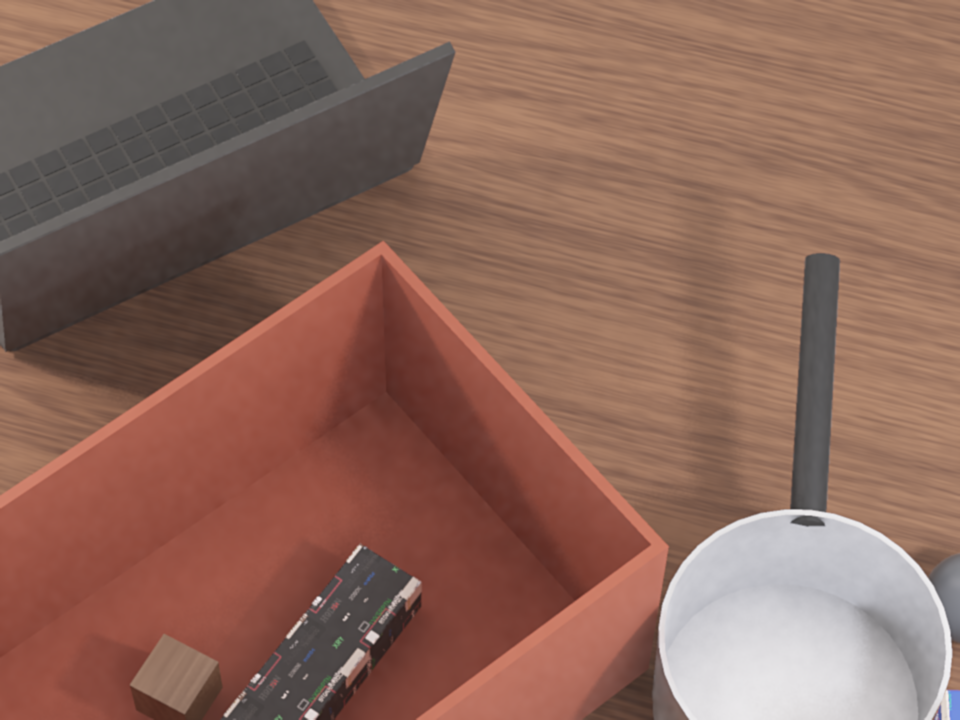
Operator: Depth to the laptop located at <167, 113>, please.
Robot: 6.1 feet.
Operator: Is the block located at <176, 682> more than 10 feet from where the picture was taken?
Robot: No.
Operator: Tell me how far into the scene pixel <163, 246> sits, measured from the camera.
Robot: 5.7 feet.
